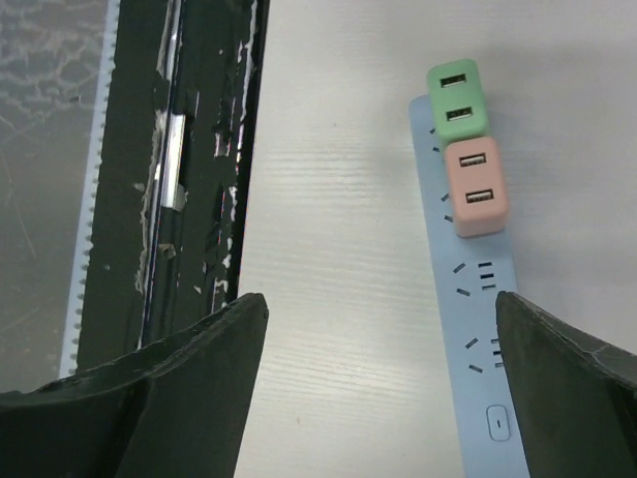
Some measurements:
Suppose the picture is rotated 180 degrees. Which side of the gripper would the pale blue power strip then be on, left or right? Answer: left
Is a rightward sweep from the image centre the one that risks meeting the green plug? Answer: yes
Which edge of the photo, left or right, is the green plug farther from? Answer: left
